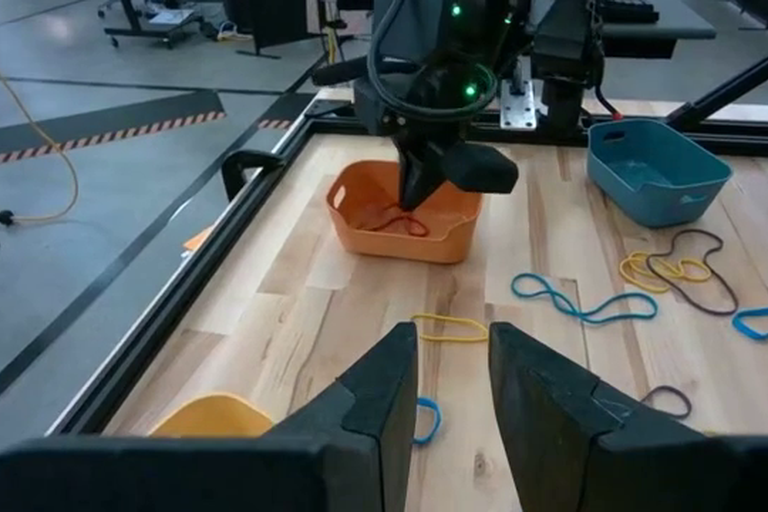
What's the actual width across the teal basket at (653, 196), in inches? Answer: It measures about 6.4 in.
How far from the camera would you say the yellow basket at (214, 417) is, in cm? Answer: Close to 29.3 cm.
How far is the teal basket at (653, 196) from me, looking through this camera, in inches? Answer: It's 18.8 in away.
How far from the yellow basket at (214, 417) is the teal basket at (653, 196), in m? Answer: About 0.453 m, straight-line.
